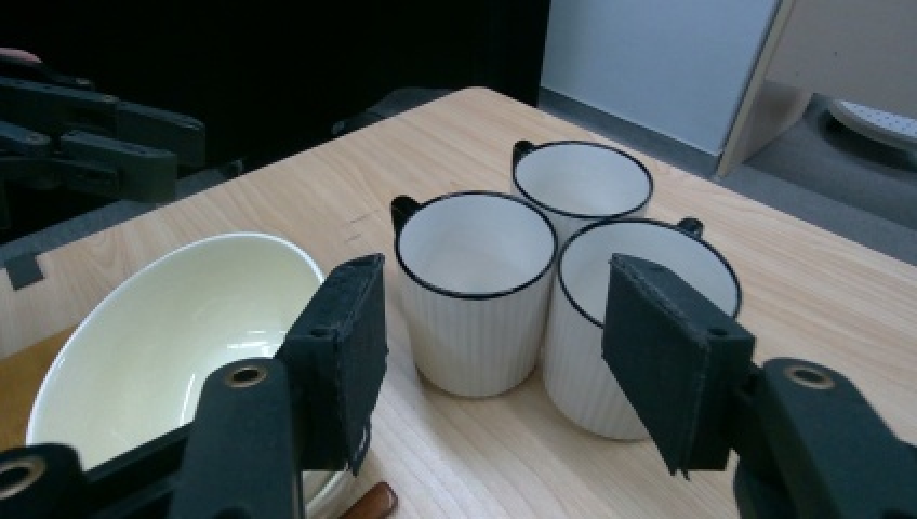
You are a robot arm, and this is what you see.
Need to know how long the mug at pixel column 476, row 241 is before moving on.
12.1 cm.
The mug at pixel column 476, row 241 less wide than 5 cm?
No.
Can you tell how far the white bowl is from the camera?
23.6 cm.
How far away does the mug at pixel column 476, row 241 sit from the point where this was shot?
29.3 cm.
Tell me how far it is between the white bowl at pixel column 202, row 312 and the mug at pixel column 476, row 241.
15.7 cm.
